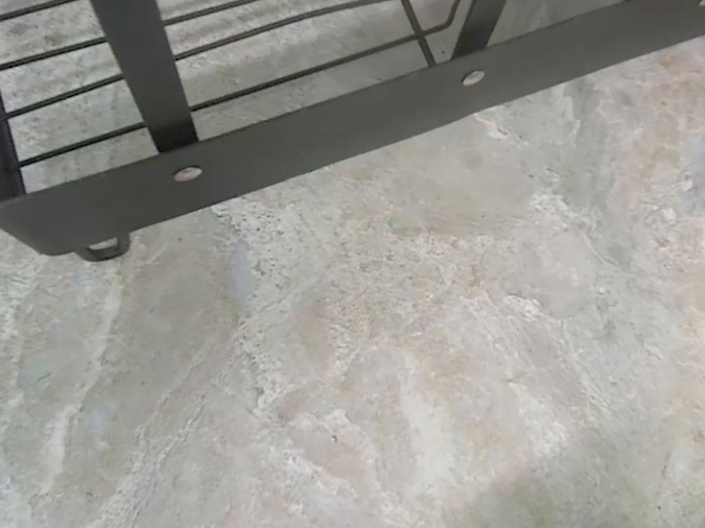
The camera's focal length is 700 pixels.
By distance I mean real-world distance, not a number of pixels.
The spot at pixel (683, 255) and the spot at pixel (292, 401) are 16.6 centimetres apart.
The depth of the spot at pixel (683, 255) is 27.8 centimetres.
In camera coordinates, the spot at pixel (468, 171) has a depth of 28.2 centimetres.
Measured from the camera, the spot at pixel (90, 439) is 25.8 centimetres away.
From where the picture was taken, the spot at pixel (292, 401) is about 26.2 centimetres away.
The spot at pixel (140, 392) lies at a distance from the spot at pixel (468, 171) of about 14.4 centimetres.
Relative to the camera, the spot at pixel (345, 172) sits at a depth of 28.0 centimetres.
